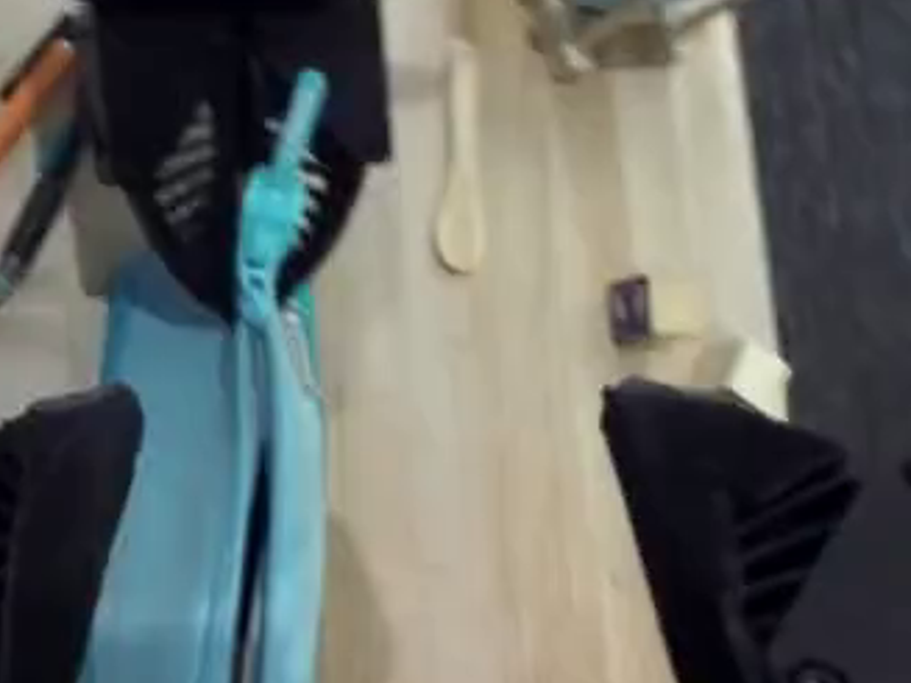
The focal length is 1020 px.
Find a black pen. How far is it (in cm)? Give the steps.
Position in the image: (59, 154)
Edge pixels: (6, 299), (75, 113)
Apparent size = √((75 − 6)² + (299 − 113)²) = 198 px
Real size ≈ 7.8 cm
Distance from the camera = focal length × real size ÷ apparent size = 1020 × 7.8 ÷ 198 = 40.2 cm
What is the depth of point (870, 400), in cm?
177.7
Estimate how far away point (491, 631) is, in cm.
43.8
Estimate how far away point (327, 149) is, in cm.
30.9
